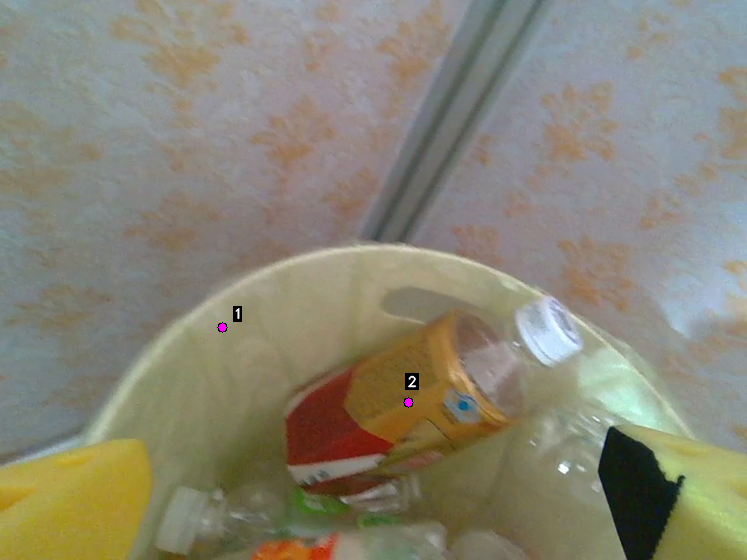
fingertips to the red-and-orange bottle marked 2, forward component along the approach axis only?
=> about 10.9 cm
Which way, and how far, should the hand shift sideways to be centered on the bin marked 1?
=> left by 6.0 cm
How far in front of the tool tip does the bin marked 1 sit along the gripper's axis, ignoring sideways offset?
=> about 8.4 cm
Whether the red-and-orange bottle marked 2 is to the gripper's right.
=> yes
